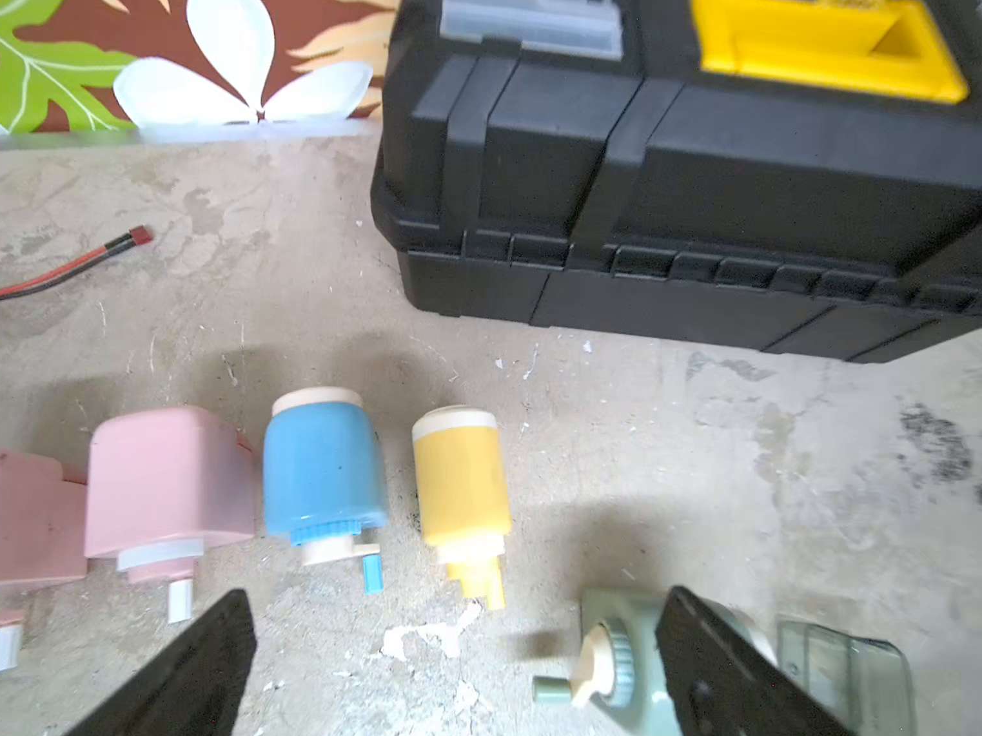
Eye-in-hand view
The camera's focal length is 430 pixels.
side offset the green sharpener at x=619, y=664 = right: 7 cm
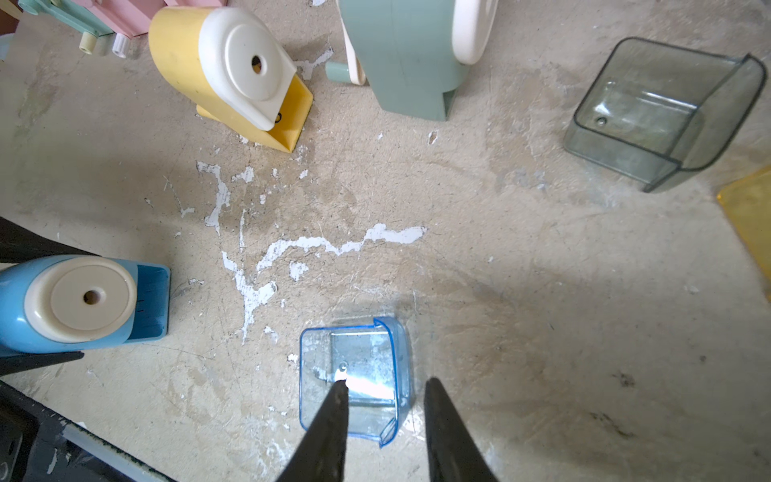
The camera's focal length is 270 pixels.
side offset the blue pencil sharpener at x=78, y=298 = left: 18 cm
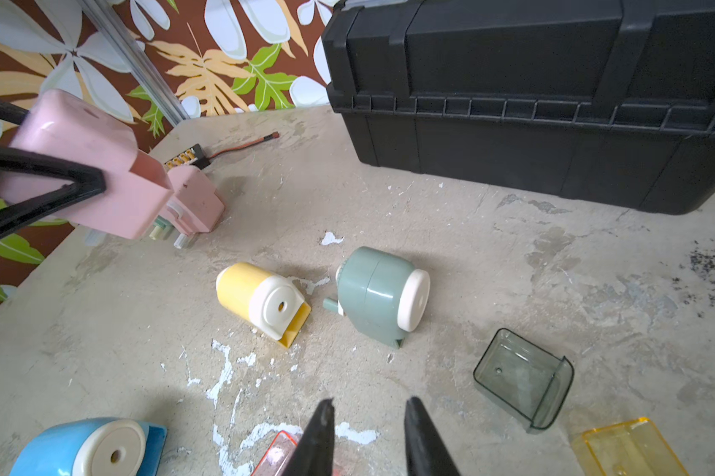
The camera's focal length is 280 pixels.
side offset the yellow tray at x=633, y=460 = right: 18 cm
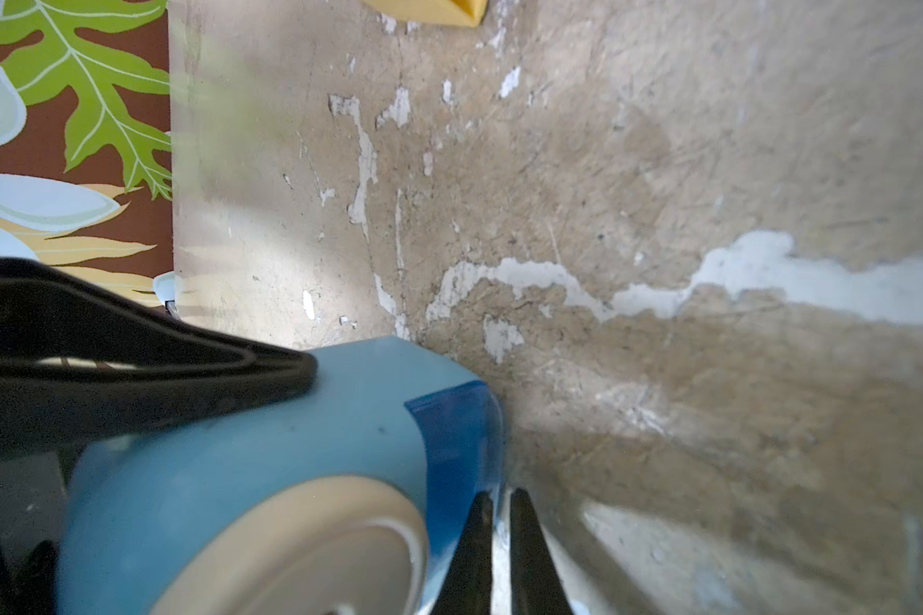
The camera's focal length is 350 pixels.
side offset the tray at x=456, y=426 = left: 1 cm
